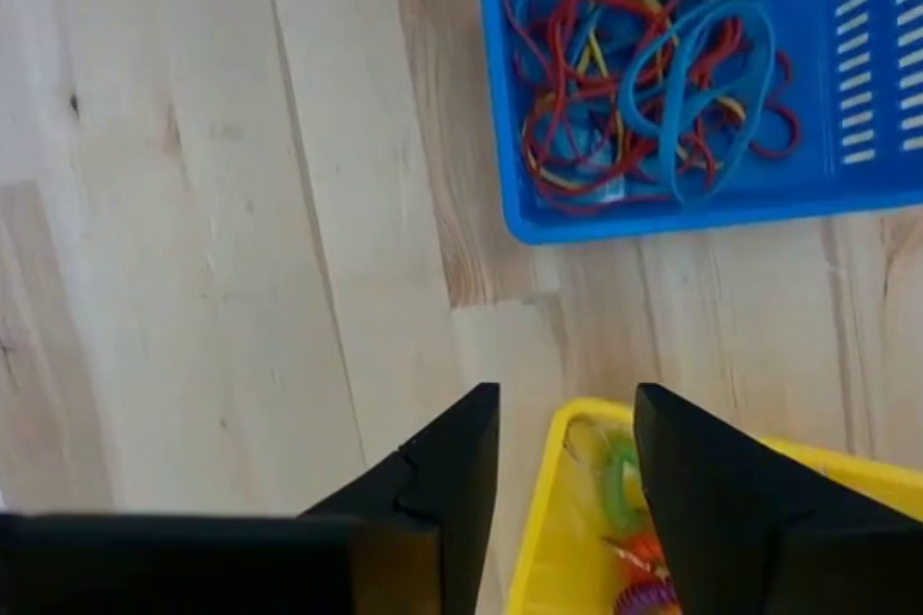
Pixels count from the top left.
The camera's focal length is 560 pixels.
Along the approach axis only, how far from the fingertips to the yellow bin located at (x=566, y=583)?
approximately 0.077 m
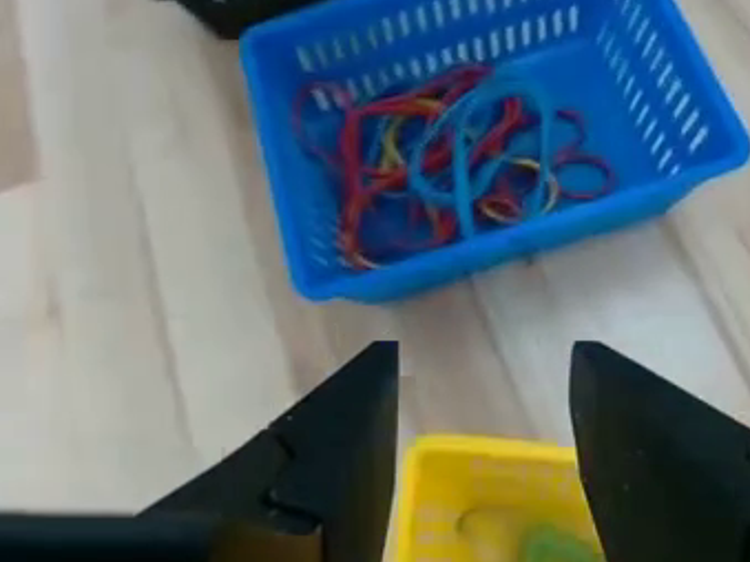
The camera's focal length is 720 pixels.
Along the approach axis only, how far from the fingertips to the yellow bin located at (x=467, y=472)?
approximately 0.085 m
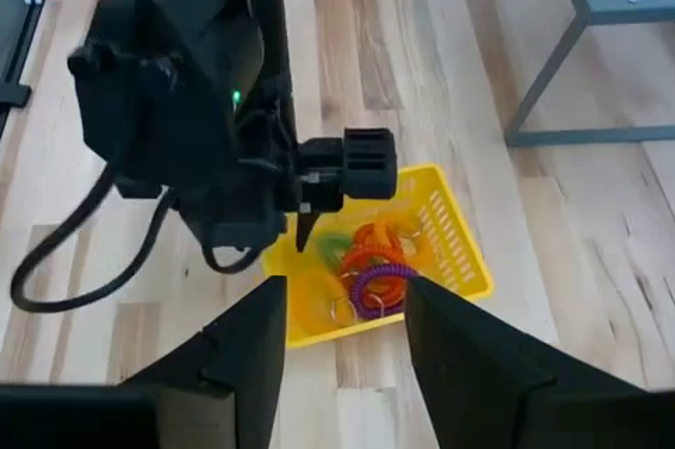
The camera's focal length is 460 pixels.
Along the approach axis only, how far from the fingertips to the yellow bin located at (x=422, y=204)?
approximately 0.265 m
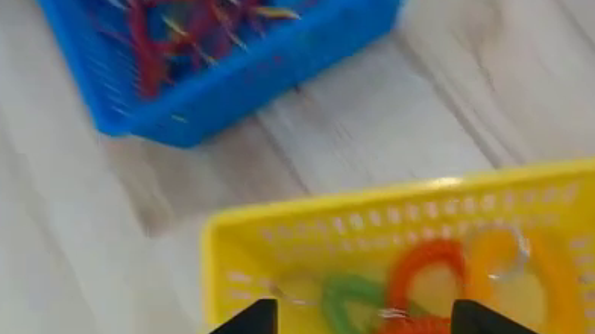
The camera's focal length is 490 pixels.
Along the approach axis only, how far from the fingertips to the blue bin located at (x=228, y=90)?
approximately 0.124 m
